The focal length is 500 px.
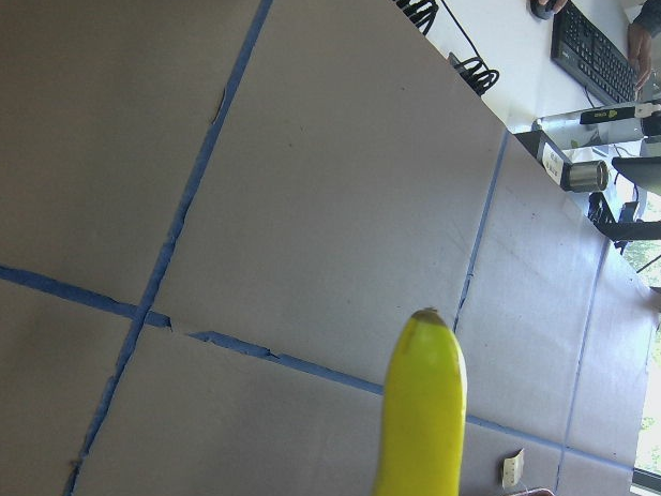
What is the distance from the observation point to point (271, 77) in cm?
44.2

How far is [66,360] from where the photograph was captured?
0.34m

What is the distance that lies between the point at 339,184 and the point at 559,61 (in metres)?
0.76

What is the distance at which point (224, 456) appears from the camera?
420 mm

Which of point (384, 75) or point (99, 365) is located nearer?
point (99, 365)

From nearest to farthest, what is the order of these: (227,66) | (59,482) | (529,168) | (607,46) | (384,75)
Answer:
(59,482)
(227,66)
(384,75)
(529,168)
(607,46)

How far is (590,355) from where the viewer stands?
0.93 metres

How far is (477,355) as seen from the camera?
67.4 centimetres

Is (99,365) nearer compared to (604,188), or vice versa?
(99,365)

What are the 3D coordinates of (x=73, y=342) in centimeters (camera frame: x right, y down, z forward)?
(-17.6, 6.5, 33.9)

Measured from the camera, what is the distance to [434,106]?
1.960ft

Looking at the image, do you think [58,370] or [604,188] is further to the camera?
[604,188]

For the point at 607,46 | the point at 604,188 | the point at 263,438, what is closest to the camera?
the point at 263,438

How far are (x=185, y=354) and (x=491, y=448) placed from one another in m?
0.50

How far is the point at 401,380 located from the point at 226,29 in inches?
12.42

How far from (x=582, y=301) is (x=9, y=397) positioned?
0.88 m

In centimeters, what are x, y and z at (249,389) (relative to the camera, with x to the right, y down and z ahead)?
(-7.1, 12.4, 43.5)

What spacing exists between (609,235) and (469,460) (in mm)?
696

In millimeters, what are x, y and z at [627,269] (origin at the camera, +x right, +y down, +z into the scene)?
(623, 45, 1049)

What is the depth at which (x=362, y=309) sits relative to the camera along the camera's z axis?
0.53 metres

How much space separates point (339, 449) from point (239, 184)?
286mm

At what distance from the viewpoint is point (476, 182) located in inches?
26.02

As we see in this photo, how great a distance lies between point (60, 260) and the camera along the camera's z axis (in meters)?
0.33
